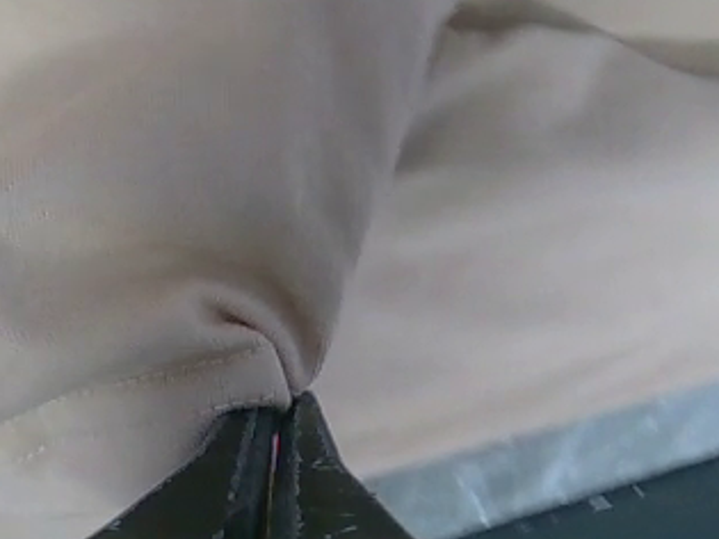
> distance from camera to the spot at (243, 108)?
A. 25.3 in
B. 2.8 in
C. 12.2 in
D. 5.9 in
D
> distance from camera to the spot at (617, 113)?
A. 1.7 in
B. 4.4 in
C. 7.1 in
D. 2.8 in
C
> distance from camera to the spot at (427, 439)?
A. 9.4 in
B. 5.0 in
A
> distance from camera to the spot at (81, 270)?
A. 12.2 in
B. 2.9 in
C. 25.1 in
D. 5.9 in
D
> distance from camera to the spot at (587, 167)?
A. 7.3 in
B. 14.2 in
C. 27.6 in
A
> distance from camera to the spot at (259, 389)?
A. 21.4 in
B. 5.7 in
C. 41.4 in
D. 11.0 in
B
